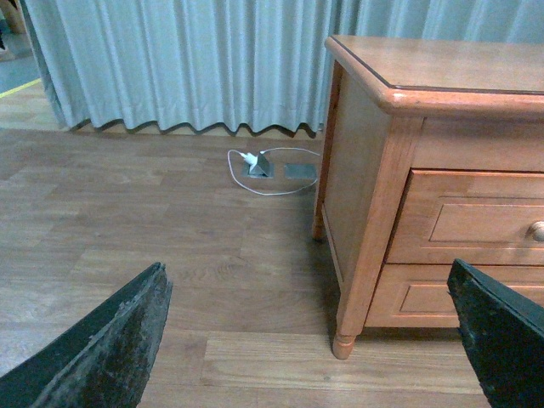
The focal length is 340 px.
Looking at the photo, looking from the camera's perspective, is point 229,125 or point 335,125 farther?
point 229,125

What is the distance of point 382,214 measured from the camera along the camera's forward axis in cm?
43.7

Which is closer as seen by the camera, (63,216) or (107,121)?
(63,216)

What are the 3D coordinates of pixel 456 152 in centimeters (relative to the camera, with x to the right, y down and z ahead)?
(21.2, -6.5, 38.8)

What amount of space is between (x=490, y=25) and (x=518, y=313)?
1.537 m

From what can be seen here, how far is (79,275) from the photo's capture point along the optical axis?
83.0 cm

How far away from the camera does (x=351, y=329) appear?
1.931ft

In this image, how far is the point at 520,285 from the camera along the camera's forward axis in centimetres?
51.5

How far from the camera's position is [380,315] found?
1.840 ft

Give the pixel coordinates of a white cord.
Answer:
(248, 158)

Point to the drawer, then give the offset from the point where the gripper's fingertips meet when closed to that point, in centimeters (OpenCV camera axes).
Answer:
(476, 217), offset (25.8, -0.8, 33.9)

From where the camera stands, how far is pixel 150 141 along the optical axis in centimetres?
150.3

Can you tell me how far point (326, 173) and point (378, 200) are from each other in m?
0.403

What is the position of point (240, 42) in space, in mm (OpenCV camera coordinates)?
(-124, -673, 1361)

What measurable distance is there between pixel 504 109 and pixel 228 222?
78.9 cm

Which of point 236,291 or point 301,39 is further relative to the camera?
point 301,39

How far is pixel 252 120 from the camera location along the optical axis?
5.130 ft

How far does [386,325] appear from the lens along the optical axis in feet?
1.891

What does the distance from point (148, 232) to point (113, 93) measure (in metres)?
0.832
